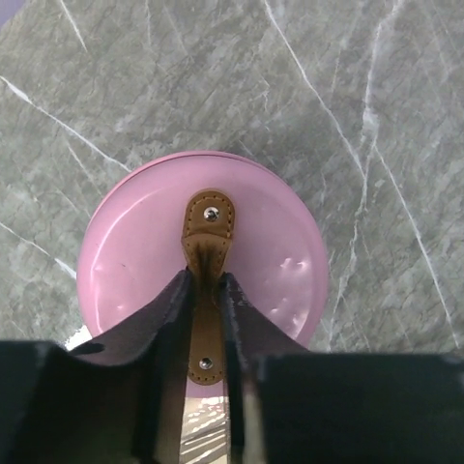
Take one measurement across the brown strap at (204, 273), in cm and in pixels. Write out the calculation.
Real size ≈ 8.0 cm
Edges: (197, 383), (210, 190)
Apparent size = √((210 − 197)² + (383 − 190)²) = 193 px
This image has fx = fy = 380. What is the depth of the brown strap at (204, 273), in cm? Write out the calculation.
Distance from the camera = focal length × real size / apparent size = 380 × 8.0 / 193 = 15.8 cm
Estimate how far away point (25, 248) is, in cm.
32.0
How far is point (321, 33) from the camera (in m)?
0.315
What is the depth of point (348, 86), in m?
0.317
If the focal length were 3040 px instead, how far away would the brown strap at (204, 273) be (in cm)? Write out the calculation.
Distance from the camera = focal length × real size / apparent size = 3040 × 8.0 / 193 = 126.0 cm
